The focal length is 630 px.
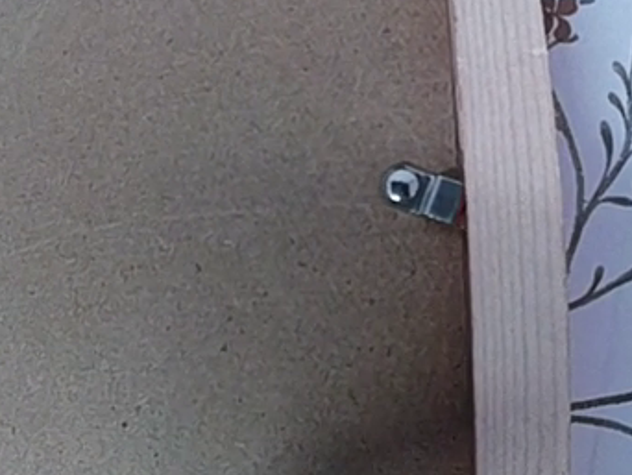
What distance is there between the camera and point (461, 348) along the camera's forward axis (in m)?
0.108

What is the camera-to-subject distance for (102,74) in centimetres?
13.8

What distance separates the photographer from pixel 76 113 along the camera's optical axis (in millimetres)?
138

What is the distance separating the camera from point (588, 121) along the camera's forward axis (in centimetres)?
11.6

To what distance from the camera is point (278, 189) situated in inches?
4.78

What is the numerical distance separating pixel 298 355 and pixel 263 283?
0.050 feet

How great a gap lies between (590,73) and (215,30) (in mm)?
79

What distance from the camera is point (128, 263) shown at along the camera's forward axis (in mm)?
128

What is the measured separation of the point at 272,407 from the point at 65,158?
0.242 ft

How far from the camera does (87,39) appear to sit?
141 mm

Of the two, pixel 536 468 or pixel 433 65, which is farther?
pixel 433 65

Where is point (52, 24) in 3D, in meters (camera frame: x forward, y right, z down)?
(0.145, -0.067, -0.054)

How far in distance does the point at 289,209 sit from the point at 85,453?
2.71 inches

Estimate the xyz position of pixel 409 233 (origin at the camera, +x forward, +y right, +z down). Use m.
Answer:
(0.113, 0.017, -0.001)

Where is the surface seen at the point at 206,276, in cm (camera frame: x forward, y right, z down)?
(12.3, -2.2, 0.7)

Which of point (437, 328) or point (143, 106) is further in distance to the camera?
point (143, 106)

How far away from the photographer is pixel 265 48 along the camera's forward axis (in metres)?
0.127

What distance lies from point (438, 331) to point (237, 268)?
40 millimetres

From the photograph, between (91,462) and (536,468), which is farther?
(91,462)

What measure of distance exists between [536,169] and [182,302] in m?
0.072

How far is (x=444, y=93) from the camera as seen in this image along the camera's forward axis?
115 mm
